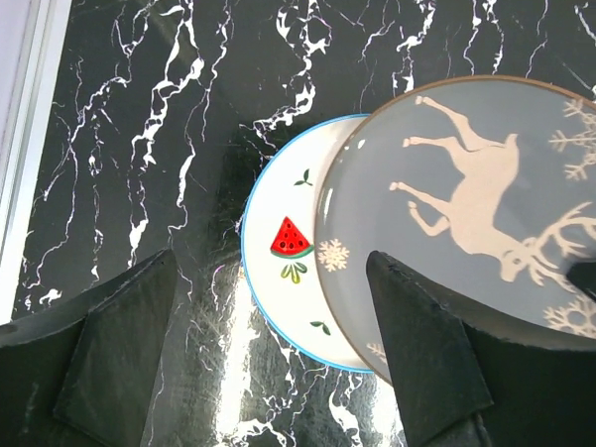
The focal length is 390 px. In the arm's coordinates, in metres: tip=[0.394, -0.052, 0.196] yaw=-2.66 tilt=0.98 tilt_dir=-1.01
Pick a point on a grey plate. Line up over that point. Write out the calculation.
Grey plate: at (462, 179)
Going straight down, the gripper lands at: (300, 259)
Error right in the image ~ 0.104 m
Error up in the image ~ 0.050 m
Image right, in the arm's axes = (cos(yaw), sin(yaw)) = (cos(-2.66), sin(-2.66)) = (-0.886, -0.463)
Image up, in the arm's axes = (-sin(yaw), cos(yaw)) = (0.463, -0.886)
Move = error right * image right + error up * image up = 0.104 * (-0.886, -0.463) + 0.050 * (0.463, -0.886) = (-0.069, -0.092) m
New position = tip + move = (0.394, -0.052) + (-0.069, -0.092) = (0.325, -0.144) m
Length of the move = sqrt((-0.069)**2 + (-0.092)**2) = 0.115 m
Already lined up (within 0.02 m)? 0.115 >= 0.02, so no
